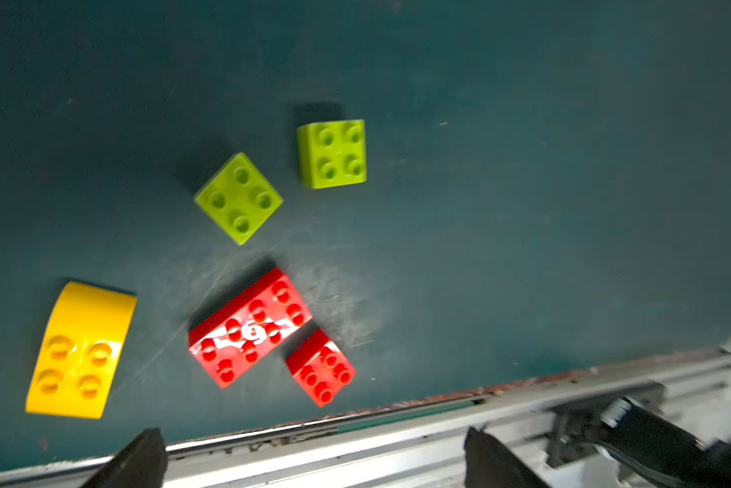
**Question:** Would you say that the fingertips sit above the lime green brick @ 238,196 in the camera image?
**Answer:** no

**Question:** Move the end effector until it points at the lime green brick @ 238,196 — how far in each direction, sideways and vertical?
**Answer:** 39 millimetres to the left, 41 millimetres up

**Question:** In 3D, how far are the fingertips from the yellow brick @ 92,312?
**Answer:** 128 millimetres

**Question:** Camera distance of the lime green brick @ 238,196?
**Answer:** 165 millimetres

